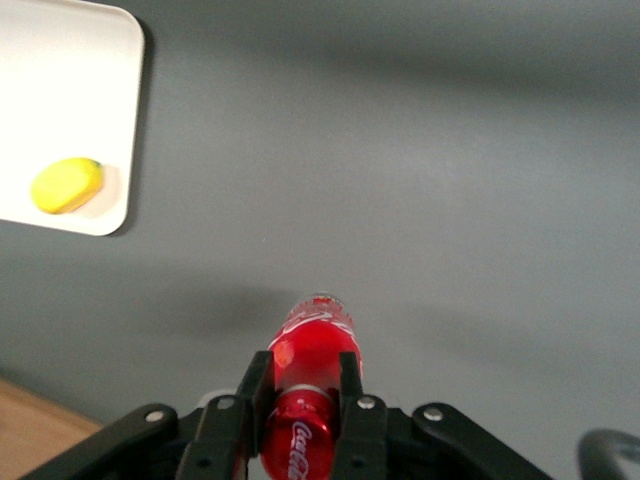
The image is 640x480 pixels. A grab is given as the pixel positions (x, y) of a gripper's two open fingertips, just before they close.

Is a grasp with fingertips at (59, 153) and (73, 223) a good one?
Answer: Yes

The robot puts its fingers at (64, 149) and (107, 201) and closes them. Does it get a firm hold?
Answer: Yes

